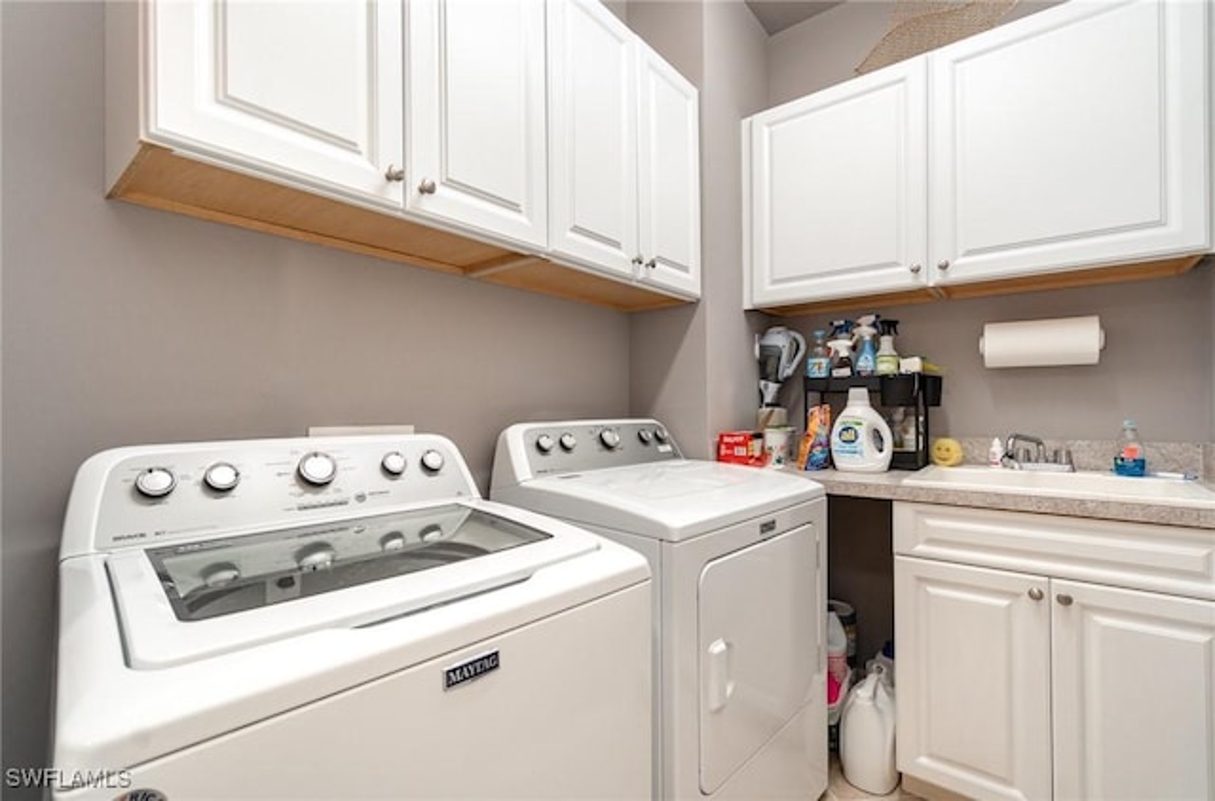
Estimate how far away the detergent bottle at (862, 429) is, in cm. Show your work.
Endpoints: (862, 387), (862, 473)
True span ≈ 30.5 cm
Apparent span = 473 − 387 = 86 px
Focal length ≈ 550 px
Depth = focal length × true span / apparent span = 550 × 30.5 / 86 = 195.1 cm
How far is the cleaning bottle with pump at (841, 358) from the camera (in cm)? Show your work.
Endpoints: (839, 338), (841, 377)
True span ≈ 15.0 cm
Apparent span = √((841 − 839)² + (377 − 338)²) = 39 px
Depth = focal length × true span / apparent span = 550 × 15.0 / 39 = 211.5 cm
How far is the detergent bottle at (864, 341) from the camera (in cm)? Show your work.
Endpoints: (865, 315), (865, 375)
True span ≈ 22.8 cm
Apparent span = 375 − 315 = 60 px
Depth = focal length × true span / apparent span = 550 × 22.8 / 60 = 209.0 cm
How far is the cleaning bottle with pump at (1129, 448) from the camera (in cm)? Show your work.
Endpoints: (1130, 419), (1129, 476)
True span ≈ 18.4 cm
Apparent span = √((1130 − 1129)² + (476 − 419)²) = 57 px
Depth = focal length × true span / apparent span = 550 × 18.4 / 57 = 177.5 cm
